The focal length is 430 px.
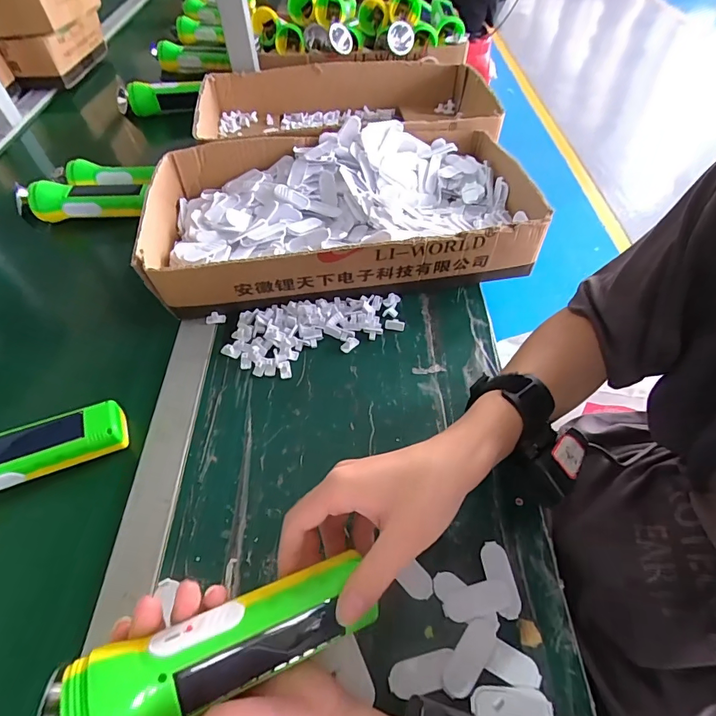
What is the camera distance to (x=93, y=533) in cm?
77.1

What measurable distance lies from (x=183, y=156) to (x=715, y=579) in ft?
2.242

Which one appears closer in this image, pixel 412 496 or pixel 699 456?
pixel 412 496

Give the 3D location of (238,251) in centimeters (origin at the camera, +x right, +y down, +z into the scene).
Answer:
(-13.1, -11.6, 46.5)

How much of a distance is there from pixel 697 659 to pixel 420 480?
0.951 feet

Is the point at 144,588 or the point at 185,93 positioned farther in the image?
the point at 185,93

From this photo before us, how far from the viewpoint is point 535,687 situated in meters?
0.277

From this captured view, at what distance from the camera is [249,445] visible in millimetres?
381

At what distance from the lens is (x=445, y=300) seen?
490 mm

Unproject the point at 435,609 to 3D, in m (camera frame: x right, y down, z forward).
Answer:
(0.055, 0.179, 0.304)

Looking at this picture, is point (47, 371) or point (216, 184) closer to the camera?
point (216, 184)

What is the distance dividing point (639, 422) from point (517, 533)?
0.855ft

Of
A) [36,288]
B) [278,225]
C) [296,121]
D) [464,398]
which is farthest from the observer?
[36,288]

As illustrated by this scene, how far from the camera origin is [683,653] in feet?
1.120

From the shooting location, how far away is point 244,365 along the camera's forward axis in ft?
1.401

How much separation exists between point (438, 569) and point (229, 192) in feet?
1.559

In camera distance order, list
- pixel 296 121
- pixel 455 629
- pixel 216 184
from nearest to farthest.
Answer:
pixel 455 629 < pixel 216 184 < pixel 296 121

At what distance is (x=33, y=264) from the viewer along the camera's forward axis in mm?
873

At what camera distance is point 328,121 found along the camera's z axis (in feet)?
2.427

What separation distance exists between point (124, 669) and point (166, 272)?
311 millimetres

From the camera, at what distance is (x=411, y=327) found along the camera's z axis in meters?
0.463

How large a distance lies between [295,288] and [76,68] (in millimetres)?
831

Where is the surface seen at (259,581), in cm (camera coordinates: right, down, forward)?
(-7.3, 16.6, 31.6)
